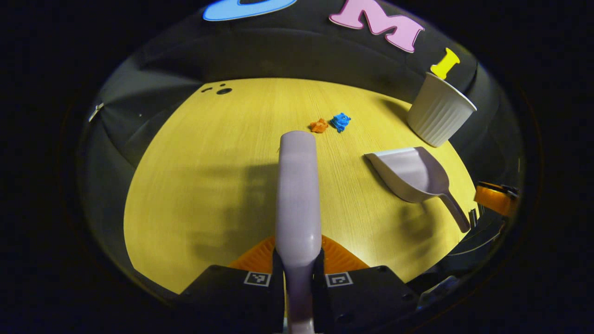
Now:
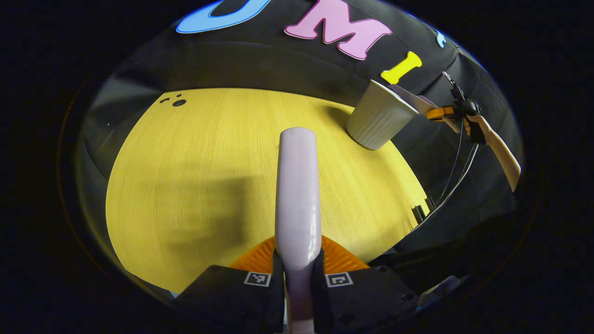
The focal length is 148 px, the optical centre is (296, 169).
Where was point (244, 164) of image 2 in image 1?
hidden
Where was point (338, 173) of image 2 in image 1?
hidden
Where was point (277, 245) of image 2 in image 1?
on the gripper
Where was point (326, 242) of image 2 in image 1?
on the gripper
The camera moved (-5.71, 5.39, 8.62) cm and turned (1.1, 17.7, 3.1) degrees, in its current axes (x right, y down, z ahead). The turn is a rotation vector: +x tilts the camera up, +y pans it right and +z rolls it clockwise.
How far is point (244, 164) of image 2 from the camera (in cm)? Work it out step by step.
Match in image 1: hidden, so can't triangulate
Depth by eye ≈ 28.5 cm
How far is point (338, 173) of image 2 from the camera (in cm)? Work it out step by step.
Match in image 1: hidden, so can't triangulate
Depth by eye ≈ 35.7 cm
